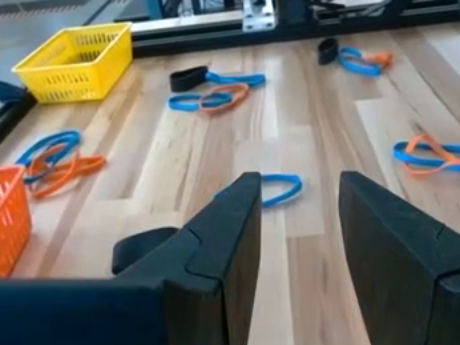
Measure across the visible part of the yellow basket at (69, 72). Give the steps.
Physical size ≈ 15.3 cm
Edge pixels: (12, 70), (130, 59)
Size in the image = sqrt((130 - 12)^2 + (70 - 59)^2) = 119 px
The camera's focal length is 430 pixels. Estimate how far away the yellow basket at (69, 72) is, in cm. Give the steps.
Depth = focal length * physical size / size in the image = 430 * 15.3 / 119 = 55.3 cm
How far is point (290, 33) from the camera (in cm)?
66.0
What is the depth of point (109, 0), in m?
4.311
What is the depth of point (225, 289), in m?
0.059
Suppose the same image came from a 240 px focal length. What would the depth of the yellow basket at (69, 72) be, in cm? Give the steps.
Depth = focal length * physical size / size in the image = 240 * 15.3 / 119 = 30.9 cm
